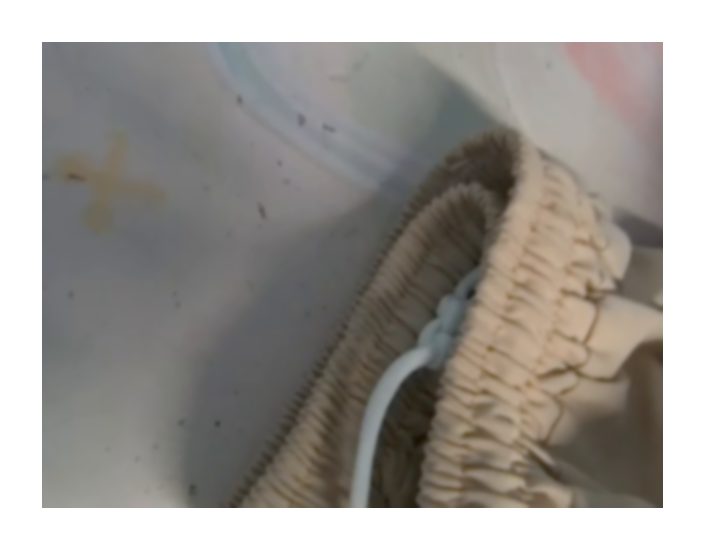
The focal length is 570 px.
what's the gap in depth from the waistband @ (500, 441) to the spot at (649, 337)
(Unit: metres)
0.050 m.

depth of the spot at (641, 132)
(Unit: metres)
0.244 m.

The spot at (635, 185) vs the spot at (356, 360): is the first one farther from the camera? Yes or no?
Yes.

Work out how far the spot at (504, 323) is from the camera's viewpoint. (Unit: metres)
0.135 m.

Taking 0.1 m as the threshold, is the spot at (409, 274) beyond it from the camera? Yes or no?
Yes.

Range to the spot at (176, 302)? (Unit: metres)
0.155 m.

